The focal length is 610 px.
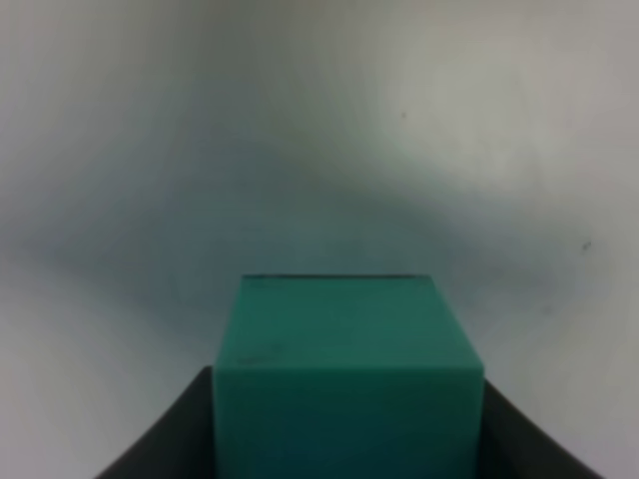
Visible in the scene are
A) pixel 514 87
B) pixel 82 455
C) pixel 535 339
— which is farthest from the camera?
pixel 82 455

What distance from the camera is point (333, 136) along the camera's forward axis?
0.15 meters

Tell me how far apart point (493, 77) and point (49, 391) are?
0.15m

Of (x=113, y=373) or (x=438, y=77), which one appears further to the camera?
(x=113, y=373)

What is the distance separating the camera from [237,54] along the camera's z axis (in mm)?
148

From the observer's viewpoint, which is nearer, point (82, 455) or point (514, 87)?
point (514, 87)

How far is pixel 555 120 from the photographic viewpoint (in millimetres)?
148

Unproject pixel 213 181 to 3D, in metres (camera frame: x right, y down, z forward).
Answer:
(-0.027, -0.015, 0.159)

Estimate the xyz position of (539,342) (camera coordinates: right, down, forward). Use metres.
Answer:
(0.060, 0.029, 0.167)

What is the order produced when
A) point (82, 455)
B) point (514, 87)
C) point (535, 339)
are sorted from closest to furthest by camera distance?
point (514, 87) < point (535, 339) < point (82, 455)

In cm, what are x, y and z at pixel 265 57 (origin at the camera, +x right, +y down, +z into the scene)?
(-1.3, -4.4, 14.8)

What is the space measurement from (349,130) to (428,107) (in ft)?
0.07

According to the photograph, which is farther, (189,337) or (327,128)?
(189,337)

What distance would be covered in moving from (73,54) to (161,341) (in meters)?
0.08

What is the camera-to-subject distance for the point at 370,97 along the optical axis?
14.9 centimetres

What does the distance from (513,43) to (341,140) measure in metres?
0.05

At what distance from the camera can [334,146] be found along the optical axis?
6.05 inches

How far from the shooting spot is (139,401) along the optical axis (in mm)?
182

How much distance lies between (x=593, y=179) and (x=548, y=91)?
0.03 m

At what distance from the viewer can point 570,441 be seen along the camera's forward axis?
177 millimetres

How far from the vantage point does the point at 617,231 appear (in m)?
0.16

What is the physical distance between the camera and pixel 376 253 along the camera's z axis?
0.16 meters

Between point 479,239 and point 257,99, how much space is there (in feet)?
0.22
